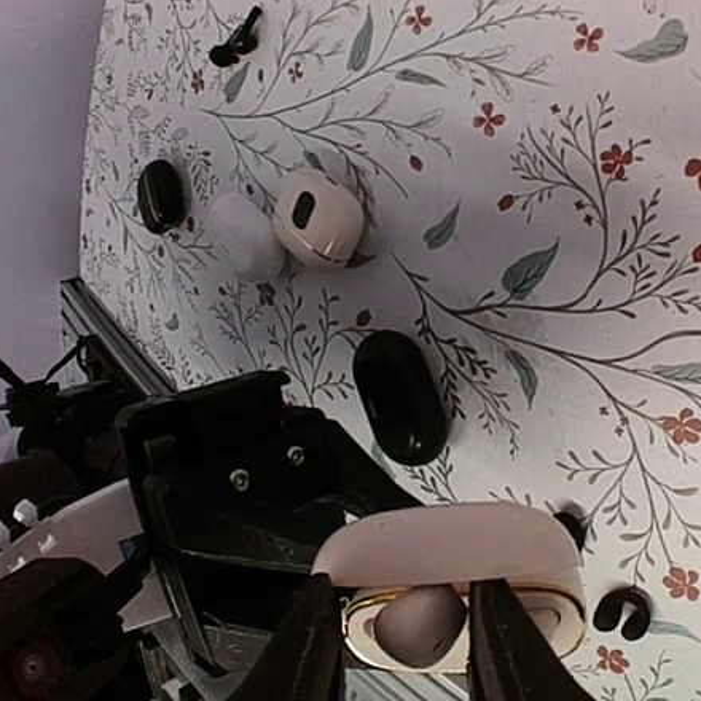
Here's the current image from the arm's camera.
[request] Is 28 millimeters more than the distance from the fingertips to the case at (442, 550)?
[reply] Yes.
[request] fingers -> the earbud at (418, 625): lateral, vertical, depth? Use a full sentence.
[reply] To touch the earbud at (418, 625), the robot must shift its gripper 2 millimeters right, 1 millimeter down and 7 millimeters back.
